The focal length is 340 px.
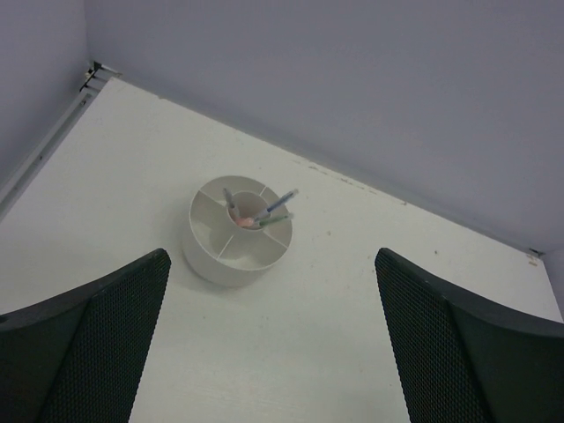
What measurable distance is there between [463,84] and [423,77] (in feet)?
0.222

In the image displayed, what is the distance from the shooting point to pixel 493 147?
66.9cm

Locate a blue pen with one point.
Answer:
[281,200]

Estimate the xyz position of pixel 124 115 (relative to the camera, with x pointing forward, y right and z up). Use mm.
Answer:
(593, -283, 172)

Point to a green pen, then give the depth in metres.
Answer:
(276, 218), 0.436 metres

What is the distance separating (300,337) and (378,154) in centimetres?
41.3

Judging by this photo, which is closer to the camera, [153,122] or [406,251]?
[153,122]

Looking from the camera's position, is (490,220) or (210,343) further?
(490,220)

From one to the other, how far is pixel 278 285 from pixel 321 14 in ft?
1.388

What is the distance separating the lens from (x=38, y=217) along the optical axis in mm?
455

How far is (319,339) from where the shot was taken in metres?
0.530

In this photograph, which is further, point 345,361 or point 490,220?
point 490,220

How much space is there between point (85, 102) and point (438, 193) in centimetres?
74.6

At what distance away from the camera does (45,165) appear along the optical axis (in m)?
0.494

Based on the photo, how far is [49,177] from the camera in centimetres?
48.7

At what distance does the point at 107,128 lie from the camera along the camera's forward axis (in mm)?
565

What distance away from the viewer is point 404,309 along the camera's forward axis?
0.118 meters

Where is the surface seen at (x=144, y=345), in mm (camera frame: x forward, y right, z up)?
(122, -51, -47)

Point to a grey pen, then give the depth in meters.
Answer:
[229, 200], 0.443 meters

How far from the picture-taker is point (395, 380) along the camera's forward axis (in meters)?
0.547
